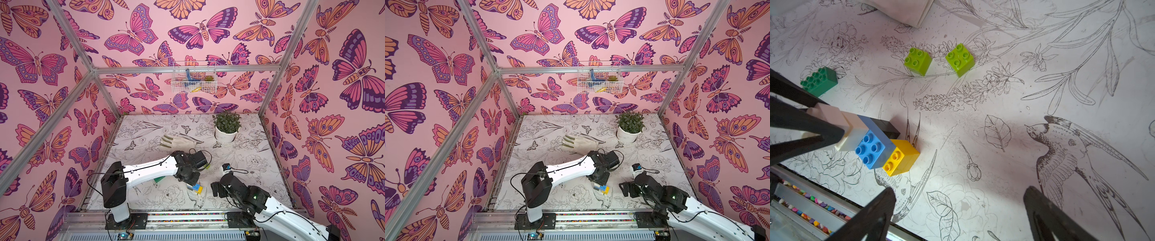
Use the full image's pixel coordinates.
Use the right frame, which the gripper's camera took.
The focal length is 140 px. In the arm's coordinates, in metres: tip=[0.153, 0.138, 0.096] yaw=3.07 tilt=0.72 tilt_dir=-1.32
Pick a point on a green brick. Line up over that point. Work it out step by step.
Green brick: at (820, 81)
Spot straight below the gripper: (978, 173)
Error right in the image ≈ -0.302 m
Error up in the image ≈ 0.148 m
Image right, in the arm's axes = (cos(yaw), sin(yaw)) = (cos(3.07), sin(3.07)) = (-0.997, 0.072)
Image up, in the arm's axes = (-sin(yaw), cos(yaw)) = (-0.072, -0.997)
Move = error right · image right + error up · image up = -0.302 · (-0.997, 0.072) + 0.148 · (-0.072, -0.997) = (0.290, -0.169) m
Target = tip + move = (0.153, 0.138) + (0.290, -0.169) = (0.443, -0.031) m
Length of the move = √(0.290² + (-0.169)²) = 0.336 m
Already lined up (within 0.02 m)? 0.336 ≥ 0.02, so no
